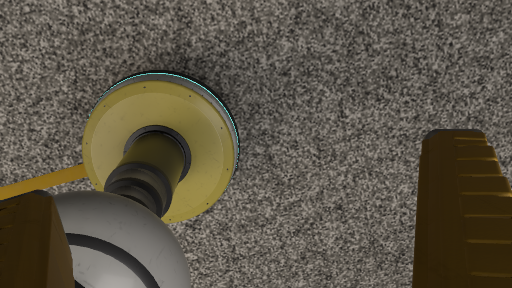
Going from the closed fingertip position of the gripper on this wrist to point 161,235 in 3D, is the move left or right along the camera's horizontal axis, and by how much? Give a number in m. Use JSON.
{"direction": "left", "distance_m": 0.144}

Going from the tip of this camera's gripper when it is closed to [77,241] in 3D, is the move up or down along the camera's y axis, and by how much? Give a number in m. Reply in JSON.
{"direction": "down", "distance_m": 0.122}

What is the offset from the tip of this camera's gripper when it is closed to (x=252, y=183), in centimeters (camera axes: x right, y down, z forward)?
(-0.7, 12.3, 158.0)

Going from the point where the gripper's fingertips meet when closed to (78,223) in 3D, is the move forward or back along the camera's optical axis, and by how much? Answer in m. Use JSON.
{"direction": "forward", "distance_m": 0.550}

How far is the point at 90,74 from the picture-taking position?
1617 mm

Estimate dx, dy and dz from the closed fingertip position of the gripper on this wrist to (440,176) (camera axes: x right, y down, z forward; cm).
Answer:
(5.2, -1.0, -4.3)

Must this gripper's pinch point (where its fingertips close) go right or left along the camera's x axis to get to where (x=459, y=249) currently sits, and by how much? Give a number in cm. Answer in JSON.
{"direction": "right", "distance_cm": 4.4}

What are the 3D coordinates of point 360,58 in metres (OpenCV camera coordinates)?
(0.345, -0.282, 1.610)

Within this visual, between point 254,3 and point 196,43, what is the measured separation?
8.93 inches

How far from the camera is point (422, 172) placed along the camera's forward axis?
0.437 ft

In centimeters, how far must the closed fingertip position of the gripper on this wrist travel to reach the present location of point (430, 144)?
6.4

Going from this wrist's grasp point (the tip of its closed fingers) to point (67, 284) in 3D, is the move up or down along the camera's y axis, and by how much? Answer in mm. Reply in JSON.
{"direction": "down", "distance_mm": 22}

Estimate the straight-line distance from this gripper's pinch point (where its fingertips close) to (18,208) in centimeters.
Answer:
7.0

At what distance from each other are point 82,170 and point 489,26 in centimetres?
145.5

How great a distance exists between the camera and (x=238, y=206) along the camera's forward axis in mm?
1776

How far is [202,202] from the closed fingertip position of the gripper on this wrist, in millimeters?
1325

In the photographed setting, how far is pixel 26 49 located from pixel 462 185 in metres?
1.704

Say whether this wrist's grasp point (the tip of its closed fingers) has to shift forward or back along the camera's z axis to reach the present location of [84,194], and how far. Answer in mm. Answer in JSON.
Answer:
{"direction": "forward", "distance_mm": 601}

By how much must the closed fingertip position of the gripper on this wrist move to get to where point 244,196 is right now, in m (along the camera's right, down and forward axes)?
(-0.036, 0.172, 1.596)

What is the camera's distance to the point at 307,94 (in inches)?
64.82
